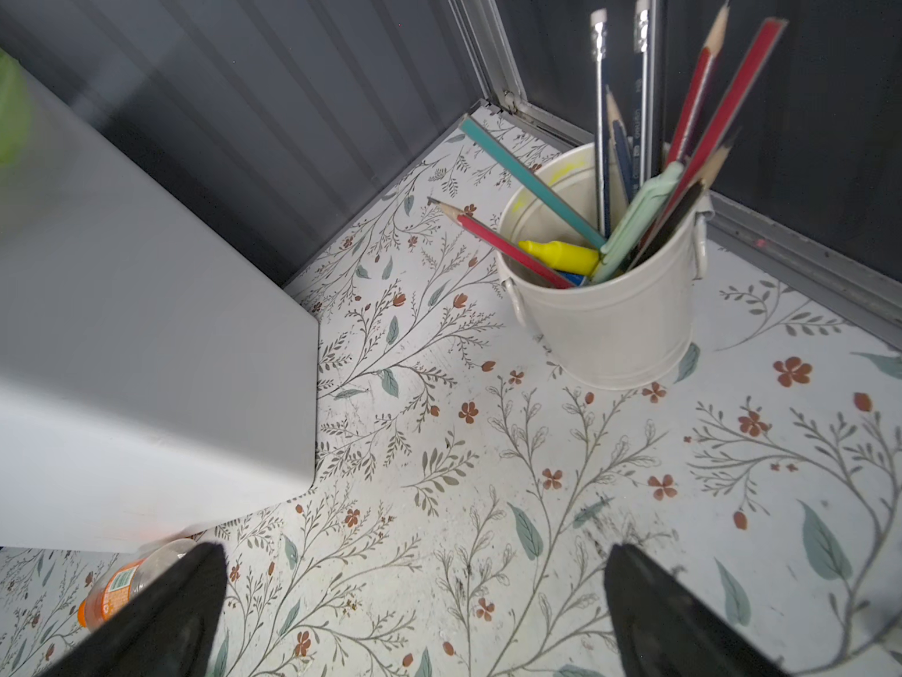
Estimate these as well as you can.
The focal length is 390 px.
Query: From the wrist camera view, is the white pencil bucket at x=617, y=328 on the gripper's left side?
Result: No
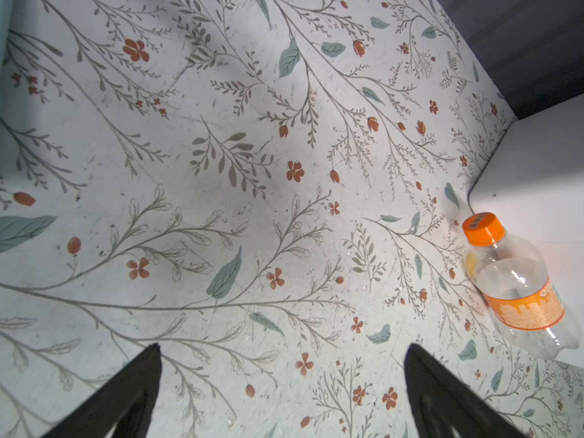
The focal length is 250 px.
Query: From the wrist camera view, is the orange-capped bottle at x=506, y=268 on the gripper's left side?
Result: No
